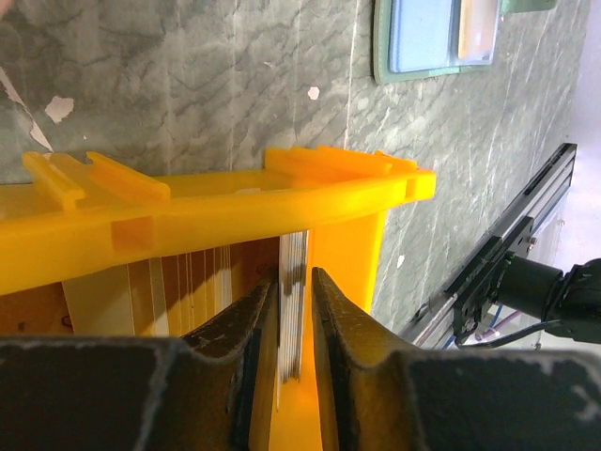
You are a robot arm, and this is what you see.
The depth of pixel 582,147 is 57.6 cm.
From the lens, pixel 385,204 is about 11.3 cm away.
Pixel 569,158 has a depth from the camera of 56.9 cm.
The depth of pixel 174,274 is 14.2 cm.
